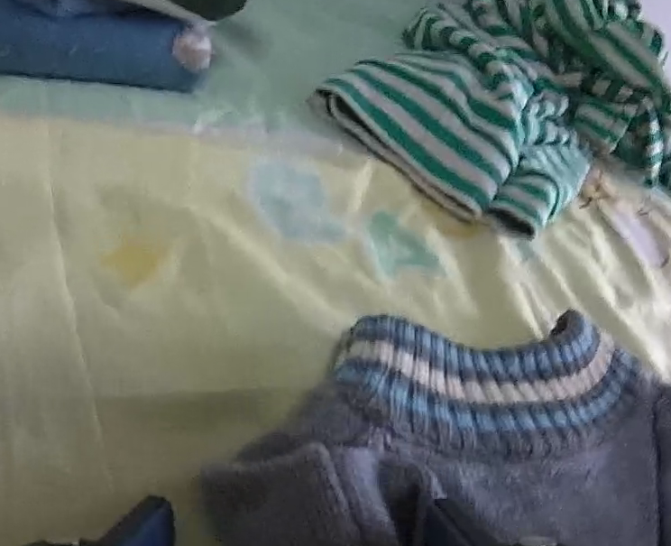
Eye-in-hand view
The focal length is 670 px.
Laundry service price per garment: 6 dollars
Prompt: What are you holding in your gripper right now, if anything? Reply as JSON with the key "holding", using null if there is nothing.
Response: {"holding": null}

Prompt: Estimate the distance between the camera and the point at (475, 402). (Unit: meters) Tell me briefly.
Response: Around 0.221 metres.

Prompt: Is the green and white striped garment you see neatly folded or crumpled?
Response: It is crumpled.

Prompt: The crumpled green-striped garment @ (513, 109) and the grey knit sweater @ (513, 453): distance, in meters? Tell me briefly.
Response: About 0.214 metres.

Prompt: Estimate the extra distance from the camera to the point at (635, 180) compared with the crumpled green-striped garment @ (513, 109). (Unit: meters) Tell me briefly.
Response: 0.143 metres more distance.

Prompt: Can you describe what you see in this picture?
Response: I see clothes lying on a pale yellow and green patterned fabric, including a grey garment with a blue and white striped ribbed collar and a green and white striped garment, with my dark gripper tips at the bottom edge.

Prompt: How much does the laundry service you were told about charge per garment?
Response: 6 dollars

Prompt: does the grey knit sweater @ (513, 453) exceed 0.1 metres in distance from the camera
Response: Yes.

